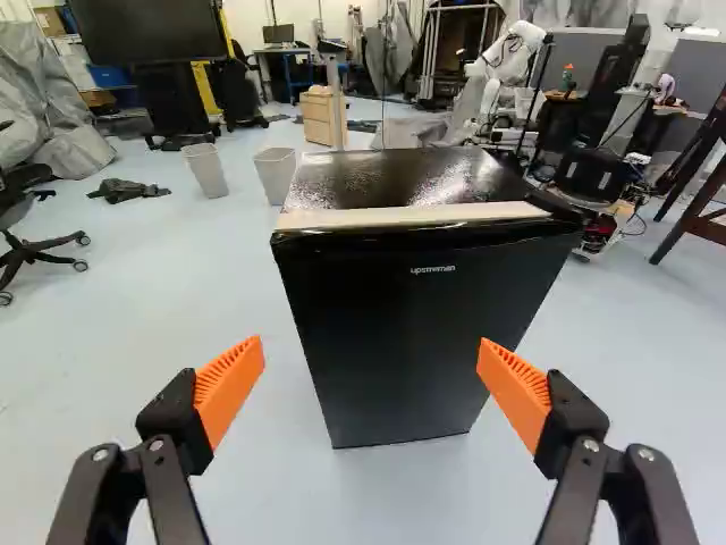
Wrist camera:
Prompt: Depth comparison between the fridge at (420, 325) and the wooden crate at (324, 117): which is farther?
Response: I think the wooden crate.

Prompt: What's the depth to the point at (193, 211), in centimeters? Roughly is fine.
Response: Around 219 cm.

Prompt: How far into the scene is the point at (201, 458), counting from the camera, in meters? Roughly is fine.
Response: Roughly 0.11 m from the viewpoint.

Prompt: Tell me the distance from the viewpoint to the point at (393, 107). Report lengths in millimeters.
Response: 5305 mm, roughly.

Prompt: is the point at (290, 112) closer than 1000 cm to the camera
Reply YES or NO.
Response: YES.

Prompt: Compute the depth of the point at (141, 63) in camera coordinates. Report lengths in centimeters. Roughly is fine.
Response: Roughly 285 cm.

